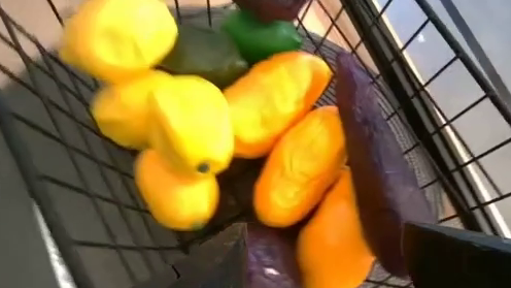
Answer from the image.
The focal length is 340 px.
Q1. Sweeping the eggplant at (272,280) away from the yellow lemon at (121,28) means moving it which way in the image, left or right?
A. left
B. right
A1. B

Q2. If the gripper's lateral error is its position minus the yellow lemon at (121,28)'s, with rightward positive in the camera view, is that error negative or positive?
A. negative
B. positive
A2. B

